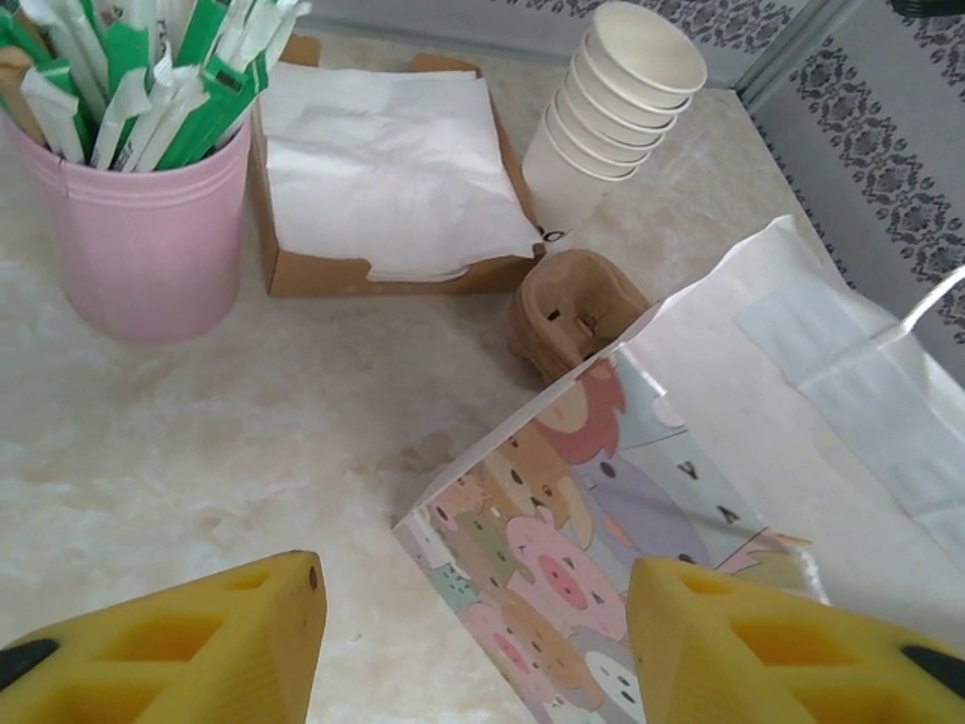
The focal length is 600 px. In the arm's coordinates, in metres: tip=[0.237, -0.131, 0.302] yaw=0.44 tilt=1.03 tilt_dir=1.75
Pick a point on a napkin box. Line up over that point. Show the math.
Napkin box: pixel (293, 275)
Going straight down, the gripper lands at: (267, 666)
Offset right in the picture ≈ -0.029 m, after correcting for the viewing angle (in raw pixels, the point is right of the landing spot)
Offset up in the picture ≈ 0.237 m
Picture right, in the arm's axes = (cos(yaw), sin(yaw)) = (cos(0.44), sin(0.44)) = (0.905, 0.426)
Picture up, in the arm's axes = (-sin(yaw), cos(yaw)) = (-0.426, 0.905)
Move = offset right × picture right + offset up × picture up = -0.029 × (0.905, 0.426) + 0.237 × (-0.426, 0.905) = (-0.127, 0.202) m
Goal = tip + move = (0.237, -0.131) + (-0.127, 0.202) = (0.110, 0.071) m
Length of the move = √((-0.127)² + 0.202²) = 0.239 m
Lined up before the move (within 0.02 m)? 0.239 ≥ 0.02, so no
